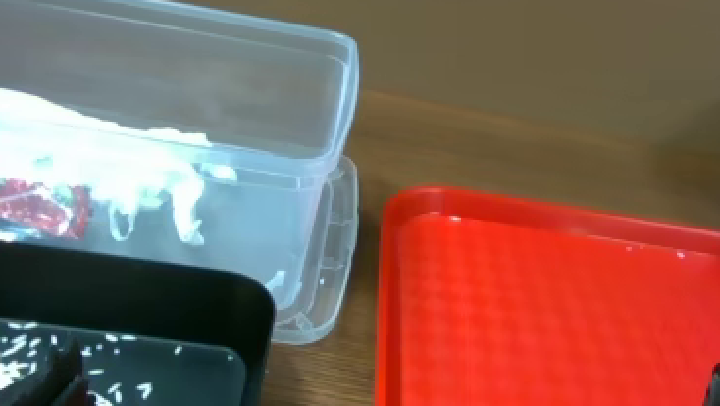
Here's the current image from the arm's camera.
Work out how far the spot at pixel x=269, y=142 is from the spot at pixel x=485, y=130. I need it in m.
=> 0.211m
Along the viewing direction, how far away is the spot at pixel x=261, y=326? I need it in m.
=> 0.302m
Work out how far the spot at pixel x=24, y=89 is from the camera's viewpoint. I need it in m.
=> 0.450m
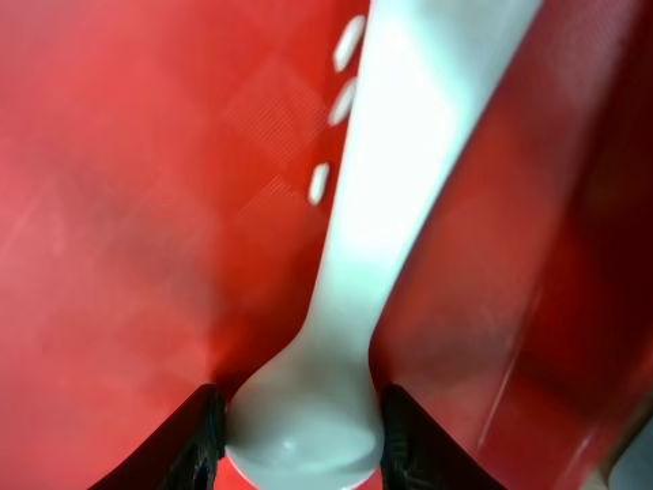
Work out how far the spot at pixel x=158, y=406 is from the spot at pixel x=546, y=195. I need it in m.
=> 0.090m
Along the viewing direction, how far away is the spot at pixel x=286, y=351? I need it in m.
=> 0.081m
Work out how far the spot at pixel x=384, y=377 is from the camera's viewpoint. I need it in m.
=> 0.091m
